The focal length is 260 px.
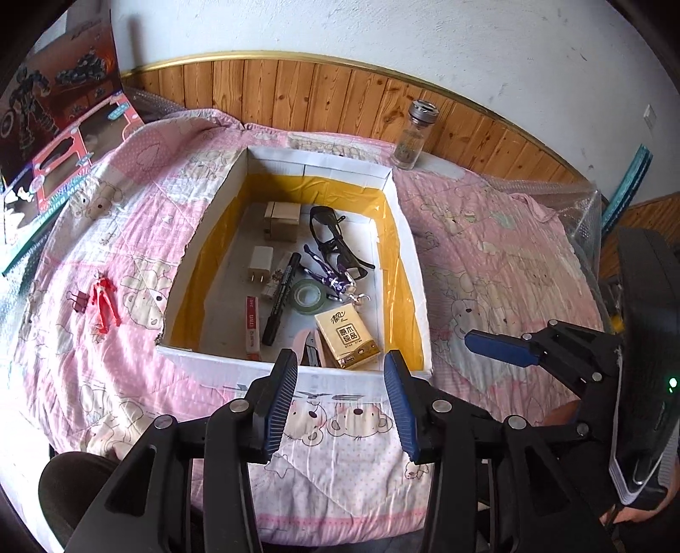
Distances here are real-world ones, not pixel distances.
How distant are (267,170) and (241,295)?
19.3cm

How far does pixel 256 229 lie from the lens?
1.297 ft

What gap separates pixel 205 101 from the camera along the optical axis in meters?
0.518

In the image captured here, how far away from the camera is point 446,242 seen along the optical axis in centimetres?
47.4

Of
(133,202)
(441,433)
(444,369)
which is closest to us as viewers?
(441,433)

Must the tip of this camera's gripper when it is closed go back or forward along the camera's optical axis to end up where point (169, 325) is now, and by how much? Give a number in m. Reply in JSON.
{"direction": "forward", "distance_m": 0.056}

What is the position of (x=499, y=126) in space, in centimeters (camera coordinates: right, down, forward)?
(45.7, -46.3, 53.6)

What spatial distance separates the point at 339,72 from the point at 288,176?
37.8 centimetres

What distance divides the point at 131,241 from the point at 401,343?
1.472ft

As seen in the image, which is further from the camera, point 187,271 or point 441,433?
point 187,271

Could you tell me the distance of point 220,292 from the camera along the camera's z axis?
0.326 m

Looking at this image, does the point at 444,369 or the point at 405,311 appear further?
the point at 444,369

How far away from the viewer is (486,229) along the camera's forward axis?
1.790 feet

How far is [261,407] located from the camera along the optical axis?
0.256 ft

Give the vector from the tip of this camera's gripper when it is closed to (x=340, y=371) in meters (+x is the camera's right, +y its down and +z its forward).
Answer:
(0.001, 0.026, 0.052)

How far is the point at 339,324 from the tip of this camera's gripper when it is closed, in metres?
0.180

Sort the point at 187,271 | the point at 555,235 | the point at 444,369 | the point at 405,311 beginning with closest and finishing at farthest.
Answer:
the point at 187,271, the point at 405,311, the point at 444,369, the point at 555,235

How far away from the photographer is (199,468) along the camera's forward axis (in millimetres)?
194

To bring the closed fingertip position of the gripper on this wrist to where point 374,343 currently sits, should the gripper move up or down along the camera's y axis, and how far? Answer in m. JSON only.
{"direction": "down", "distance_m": 0.031}

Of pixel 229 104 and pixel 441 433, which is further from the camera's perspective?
pixel 229 104

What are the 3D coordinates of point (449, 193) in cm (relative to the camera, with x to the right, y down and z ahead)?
(27.9, -24.1, 59.6)

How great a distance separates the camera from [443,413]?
7.3cm

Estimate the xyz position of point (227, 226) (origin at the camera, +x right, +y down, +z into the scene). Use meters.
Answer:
(-0.150, -0.083, 0.319)

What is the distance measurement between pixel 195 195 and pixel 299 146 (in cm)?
29.2

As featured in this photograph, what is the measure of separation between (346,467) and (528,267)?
1.888ft

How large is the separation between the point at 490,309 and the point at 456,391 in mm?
175

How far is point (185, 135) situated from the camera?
18.99 inches
